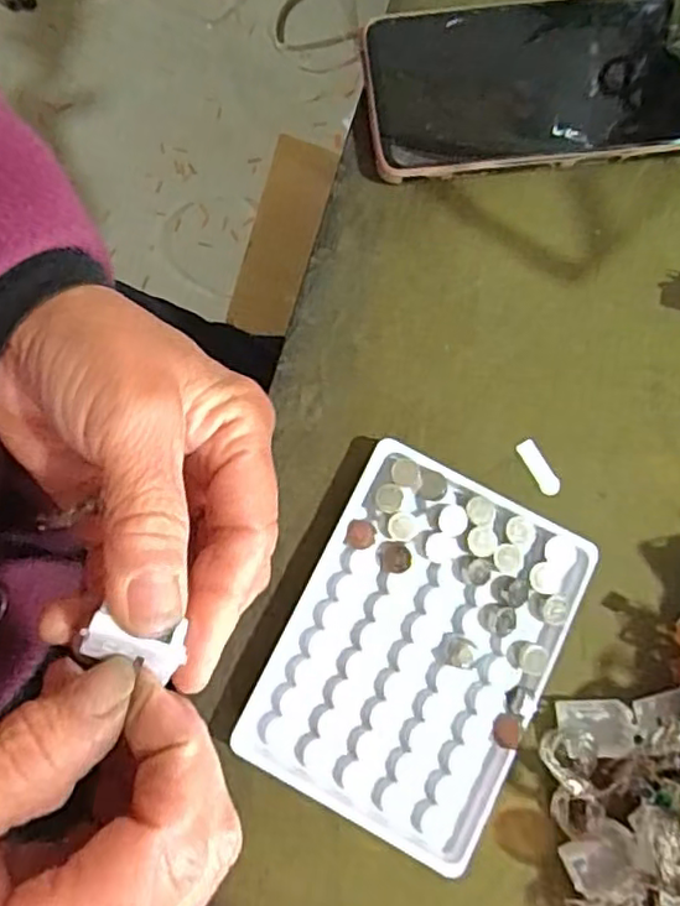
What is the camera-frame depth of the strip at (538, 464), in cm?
30.0
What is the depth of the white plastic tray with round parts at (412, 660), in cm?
28.1
